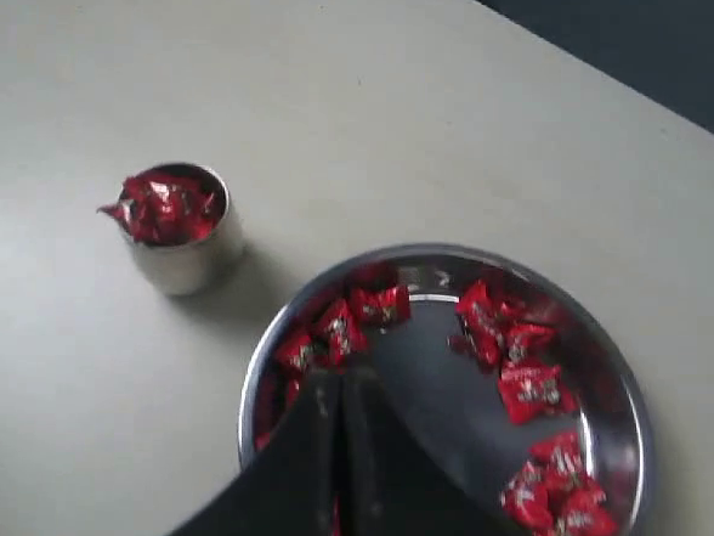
Query: Depth reading at the spot at <516, 331>? Report lengths in inches.
Result: about 15.3 inches
Query: Give me the difference in range between the spot at <221, 106> and the spot at <406, 467>, the first being farther. Report lengths in inches.
Result: about 15.8 inches
Query: how far is it the spot at <52, 344> to the spot at <406, 467>
Report lengths in inches.
Result: about 14.4 inches
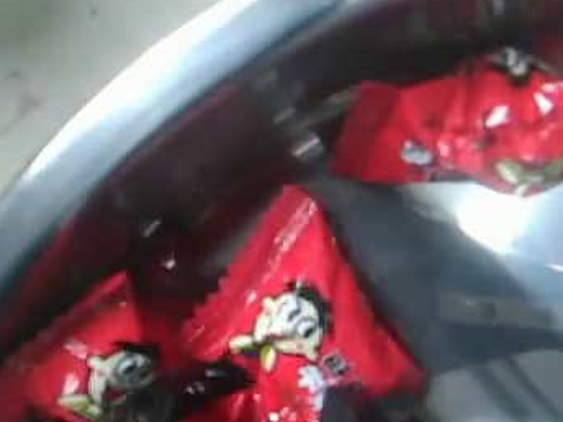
Query: Depth reading at the spot at <319, 74>? Report lengths in inches.
Result: about 4.0 inches
Query: how far is it the spot at <445, 179> to the spot at <431, 105>
Report lengths in inches.
Result: about 0.6 inches
